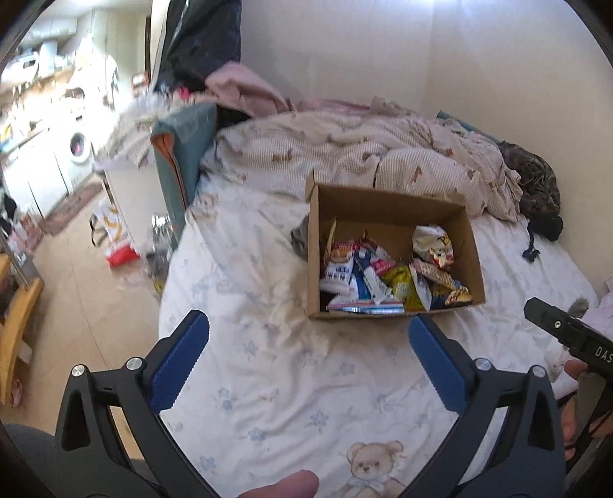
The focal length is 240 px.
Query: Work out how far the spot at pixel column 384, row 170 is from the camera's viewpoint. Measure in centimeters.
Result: 59.3 cm
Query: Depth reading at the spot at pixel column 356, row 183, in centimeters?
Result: 62.9 cm
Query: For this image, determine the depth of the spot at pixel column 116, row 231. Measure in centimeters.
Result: 95.9 cm
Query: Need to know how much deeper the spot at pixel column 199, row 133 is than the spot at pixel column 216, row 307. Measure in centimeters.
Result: 23.3 cm
